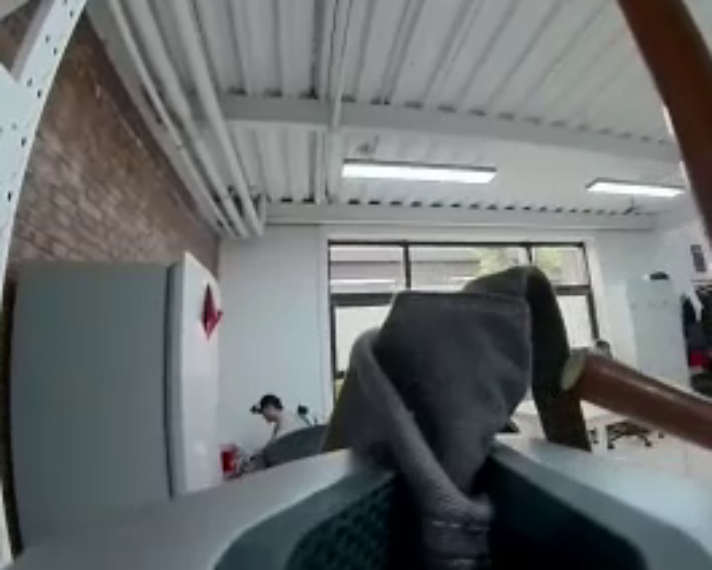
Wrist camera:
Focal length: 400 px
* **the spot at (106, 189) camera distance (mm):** 1813
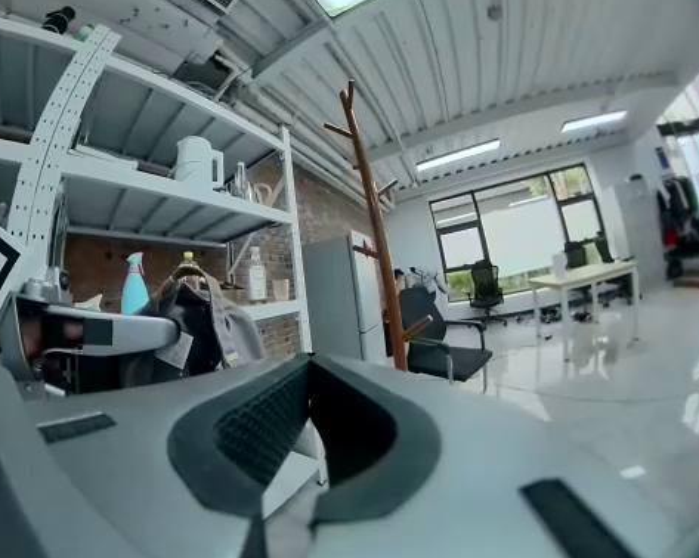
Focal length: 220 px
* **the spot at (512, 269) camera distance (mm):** 3921
